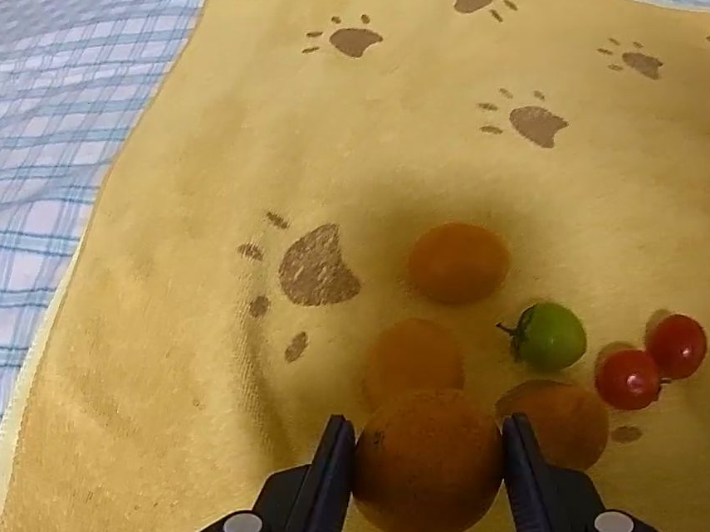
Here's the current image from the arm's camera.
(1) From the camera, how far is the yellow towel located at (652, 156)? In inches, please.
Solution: 12.0in
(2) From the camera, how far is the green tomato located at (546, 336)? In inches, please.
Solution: 8.0in
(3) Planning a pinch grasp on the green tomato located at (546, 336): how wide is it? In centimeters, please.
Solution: 3.1cm
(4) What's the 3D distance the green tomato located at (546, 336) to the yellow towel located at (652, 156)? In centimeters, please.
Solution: 17.9cm
